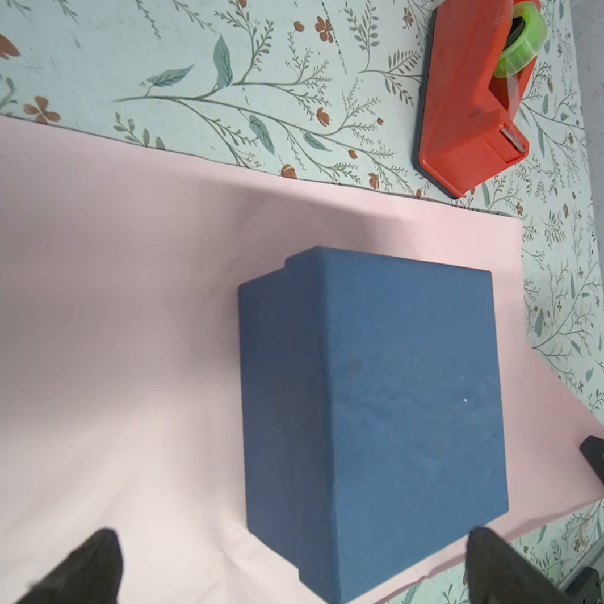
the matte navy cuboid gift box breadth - 14cm
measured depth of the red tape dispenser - 28cm
